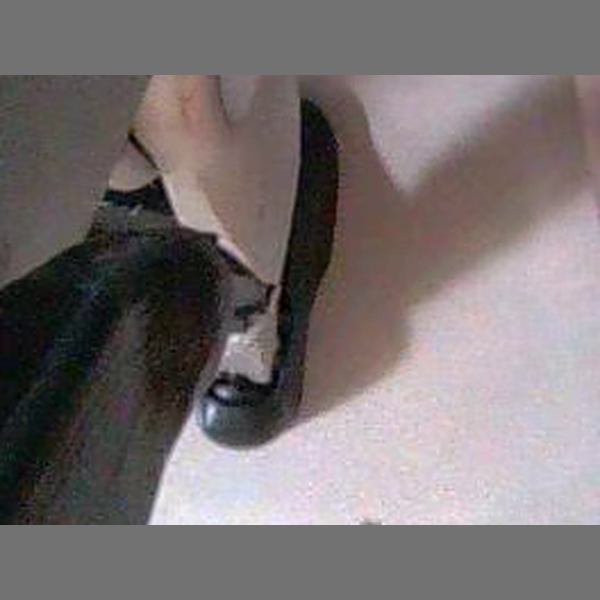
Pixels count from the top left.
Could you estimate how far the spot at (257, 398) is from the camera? around 569 millimetres
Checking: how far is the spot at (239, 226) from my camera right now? around 263 millimetres
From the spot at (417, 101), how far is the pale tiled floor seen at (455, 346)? around 156 millimetres
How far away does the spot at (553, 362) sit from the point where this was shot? around 567 millimetres
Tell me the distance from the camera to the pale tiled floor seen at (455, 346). around 575 millimetres
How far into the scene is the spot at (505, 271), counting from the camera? around 565 millimetres
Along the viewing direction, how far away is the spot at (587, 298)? around 560 millimetres
